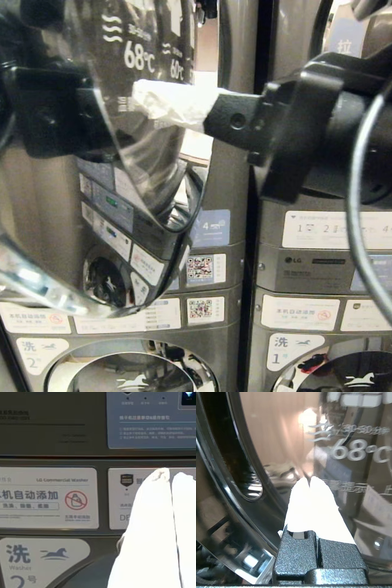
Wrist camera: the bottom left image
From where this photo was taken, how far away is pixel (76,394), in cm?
roughly 52.7 centimetres

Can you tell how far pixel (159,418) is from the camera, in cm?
roughly 53.8 centimetres

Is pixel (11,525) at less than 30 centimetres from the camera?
no

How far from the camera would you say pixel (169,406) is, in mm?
roughly 529 millimetres

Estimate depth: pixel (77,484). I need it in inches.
roughly 23.3 inches

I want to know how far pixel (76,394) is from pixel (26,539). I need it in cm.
roughly 24.7 centimetres

